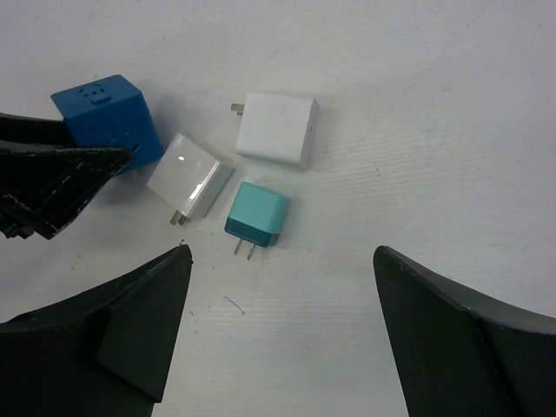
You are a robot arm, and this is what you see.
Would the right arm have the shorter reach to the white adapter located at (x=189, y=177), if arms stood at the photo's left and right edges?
No.
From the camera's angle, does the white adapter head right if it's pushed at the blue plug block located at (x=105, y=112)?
No.
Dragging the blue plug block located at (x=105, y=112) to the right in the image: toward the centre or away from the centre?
Toward the centre.
